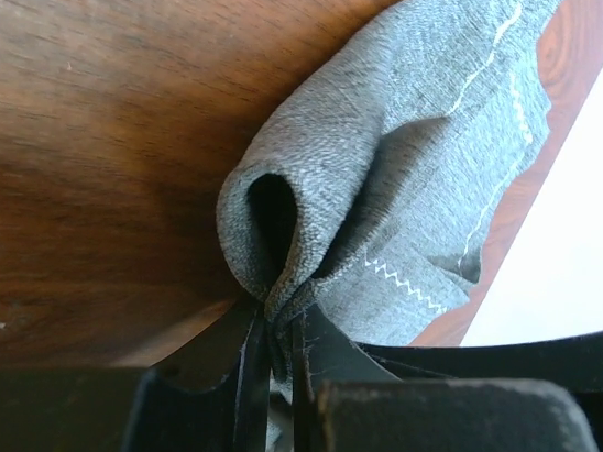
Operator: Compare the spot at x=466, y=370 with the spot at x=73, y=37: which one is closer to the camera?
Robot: The spot at x=73, y=37.
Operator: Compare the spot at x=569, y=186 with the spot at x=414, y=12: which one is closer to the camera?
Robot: The spot at x=414, y=12.
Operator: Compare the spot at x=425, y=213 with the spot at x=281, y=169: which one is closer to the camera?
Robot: The spot at x=281, y=169.
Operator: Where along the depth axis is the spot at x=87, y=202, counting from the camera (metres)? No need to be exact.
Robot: 0.10 m.
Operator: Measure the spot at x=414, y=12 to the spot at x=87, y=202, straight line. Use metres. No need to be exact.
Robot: 0.12 m.
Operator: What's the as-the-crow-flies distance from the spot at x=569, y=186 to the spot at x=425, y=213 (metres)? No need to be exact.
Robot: 0.47 m.
